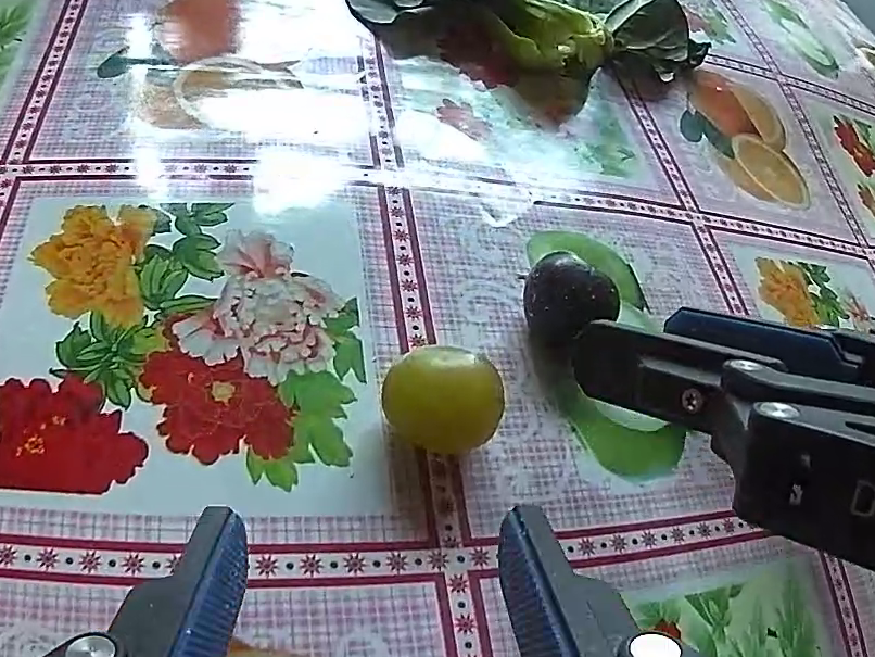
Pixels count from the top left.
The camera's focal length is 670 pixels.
width of the green fruit seen at (443,399) (inches) ... 1.1
the green fruit seen at (443,399) distance from lens (inches) ... 5.7
